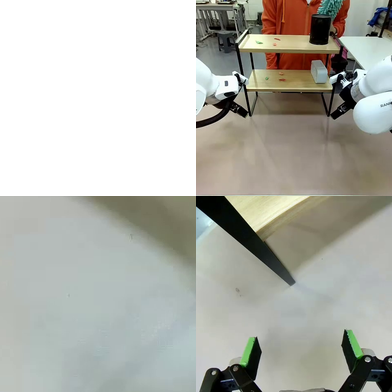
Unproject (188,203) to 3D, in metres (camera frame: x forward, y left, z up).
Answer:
(0.250, -0.064, 0.066)

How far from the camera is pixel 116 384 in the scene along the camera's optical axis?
9.06 inches

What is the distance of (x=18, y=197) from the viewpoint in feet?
0.860

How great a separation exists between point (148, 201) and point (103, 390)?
0.135 m

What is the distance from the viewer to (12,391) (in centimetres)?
23.4

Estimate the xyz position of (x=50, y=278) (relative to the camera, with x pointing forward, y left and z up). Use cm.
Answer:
(24.8, 3.3, 1.1)

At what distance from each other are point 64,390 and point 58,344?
0.031m

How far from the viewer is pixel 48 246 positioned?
25.2cm

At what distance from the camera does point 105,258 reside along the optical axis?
247mm

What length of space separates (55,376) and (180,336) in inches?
3.43

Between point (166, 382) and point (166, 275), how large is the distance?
2.80 inches

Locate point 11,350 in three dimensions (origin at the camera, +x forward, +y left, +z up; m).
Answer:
(0.240, 0.059, -0.038)

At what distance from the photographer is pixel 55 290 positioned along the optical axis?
0.246 metres

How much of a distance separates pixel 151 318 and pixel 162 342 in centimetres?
1.7

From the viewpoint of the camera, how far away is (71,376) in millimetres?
233

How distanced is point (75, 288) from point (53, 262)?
0.024m

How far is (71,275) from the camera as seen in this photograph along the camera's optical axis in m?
0.247

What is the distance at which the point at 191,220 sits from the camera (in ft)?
0.812
